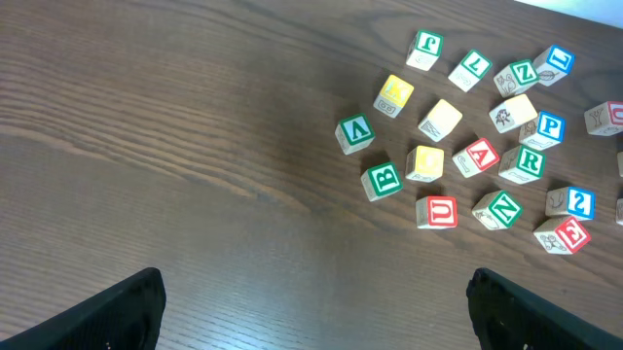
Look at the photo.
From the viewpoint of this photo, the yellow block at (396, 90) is 34.6cm away.
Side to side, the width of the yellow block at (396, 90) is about 3.0cm.
